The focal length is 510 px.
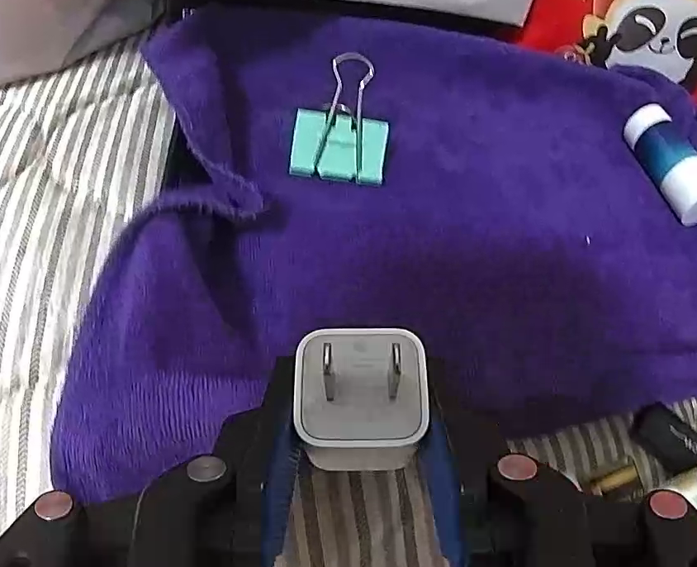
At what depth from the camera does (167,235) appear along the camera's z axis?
0.148 metres

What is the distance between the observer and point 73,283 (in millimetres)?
175

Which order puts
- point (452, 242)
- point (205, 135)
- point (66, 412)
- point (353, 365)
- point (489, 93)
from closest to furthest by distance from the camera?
point (353, 365)
point (66, 412)
point (205, 135)
point (452, 242)
point (489, 93)

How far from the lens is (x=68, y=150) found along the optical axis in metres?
0.209

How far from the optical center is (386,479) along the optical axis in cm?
16.0

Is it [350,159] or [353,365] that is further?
[350,159]

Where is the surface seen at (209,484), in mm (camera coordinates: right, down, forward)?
(-22, 33, 75)

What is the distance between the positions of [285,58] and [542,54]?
157mm

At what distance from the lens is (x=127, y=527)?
0.070m

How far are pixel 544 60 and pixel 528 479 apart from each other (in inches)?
10.80

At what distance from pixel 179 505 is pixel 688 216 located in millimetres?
305

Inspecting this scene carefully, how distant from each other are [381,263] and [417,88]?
119 millimetres

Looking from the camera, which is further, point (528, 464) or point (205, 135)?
point (205, 135)

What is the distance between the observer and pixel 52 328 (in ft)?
0.534

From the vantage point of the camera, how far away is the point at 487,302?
0.202m

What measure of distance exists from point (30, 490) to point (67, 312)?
2.67 inches

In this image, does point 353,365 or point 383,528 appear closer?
point 353,365

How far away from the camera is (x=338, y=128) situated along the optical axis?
8.41 inches

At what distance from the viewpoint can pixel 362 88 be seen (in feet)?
0.834

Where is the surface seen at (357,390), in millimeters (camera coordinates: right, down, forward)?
(2, 22, 103)

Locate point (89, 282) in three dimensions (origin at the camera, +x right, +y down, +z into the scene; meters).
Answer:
(-0.099, 0.001, 0.177)

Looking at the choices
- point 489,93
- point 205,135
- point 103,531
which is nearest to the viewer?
point 103,531

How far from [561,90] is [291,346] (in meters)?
0.236
